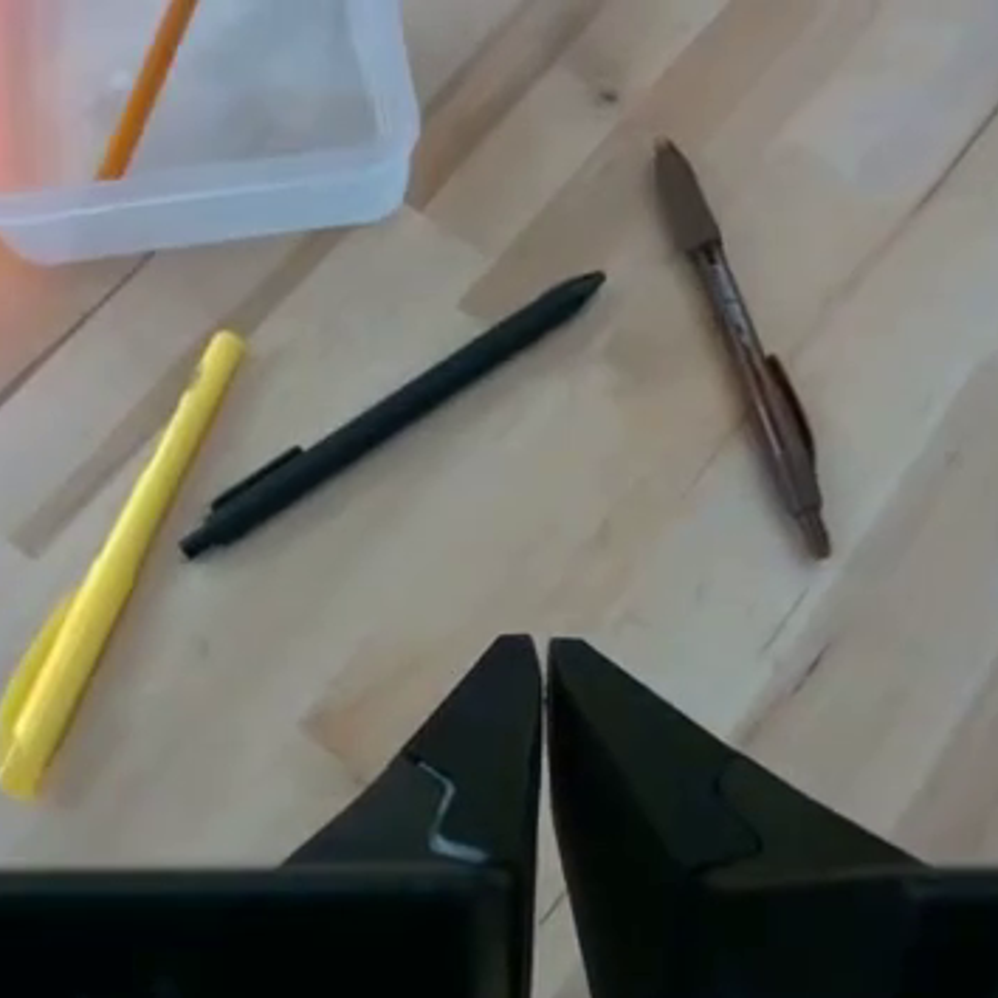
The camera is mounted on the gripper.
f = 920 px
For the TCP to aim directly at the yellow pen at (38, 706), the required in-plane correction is 11.6 cm left and 6.8 cm down.
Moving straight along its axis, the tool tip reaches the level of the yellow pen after 10.1 cm.
